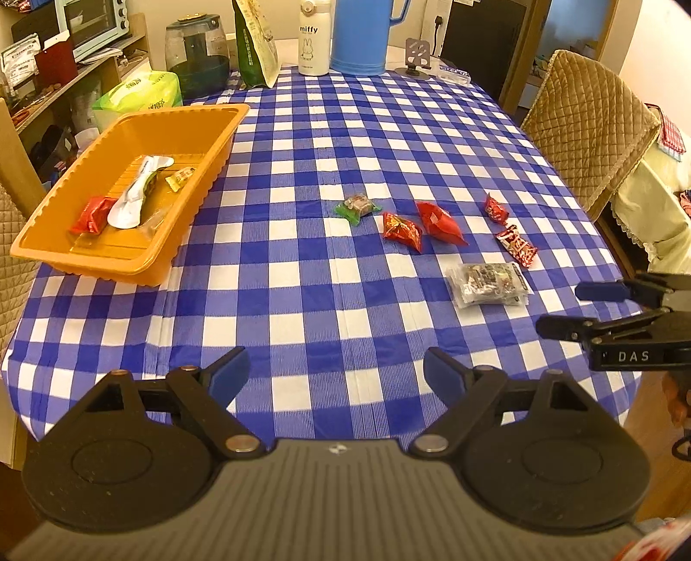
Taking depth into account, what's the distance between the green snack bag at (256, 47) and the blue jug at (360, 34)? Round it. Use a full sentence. The distance separating the green snack bag at (256, 47) and the blue jug at (360, 34) is roughly 9 inches.
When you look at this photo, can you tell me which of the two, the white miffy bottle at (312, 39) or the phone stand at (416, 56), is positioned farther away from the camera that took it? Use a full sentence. Of the pair the white miffy bottle at (312, 39) and the phone stand at (416, 56), the one farther out is the phone stand.
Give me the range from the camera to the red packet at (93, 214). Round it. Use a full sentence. Seen from the camera, the red packet at (93, 214) lies at a depth of 11 inches.
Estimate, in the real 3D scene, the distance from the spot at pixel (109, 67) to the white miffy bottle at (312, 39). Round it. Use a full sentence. The white miffy bottle at (312, 39) lies at a distance from the spot at pixel (109, 67) of about 35 inches.
